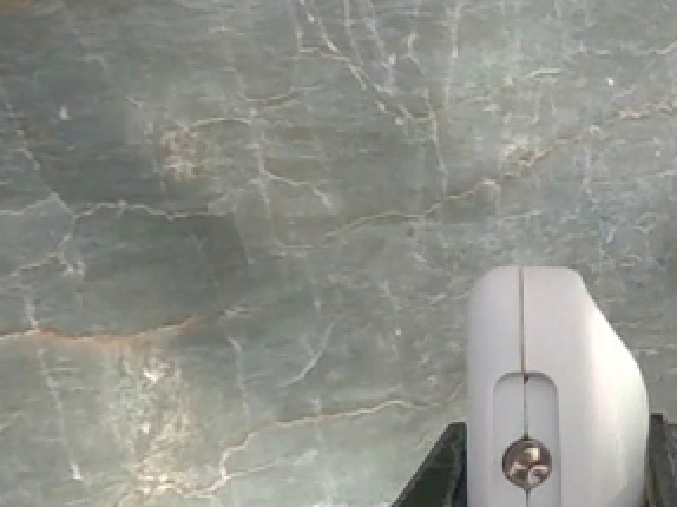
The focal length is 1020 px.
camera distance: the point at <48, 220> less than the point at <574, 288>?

no

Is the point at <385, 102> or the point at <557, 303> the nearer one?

the point at <557, 303>

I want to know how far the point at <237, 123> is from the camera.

around 23.8 cm

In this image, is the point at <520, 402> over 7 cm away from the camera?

yes

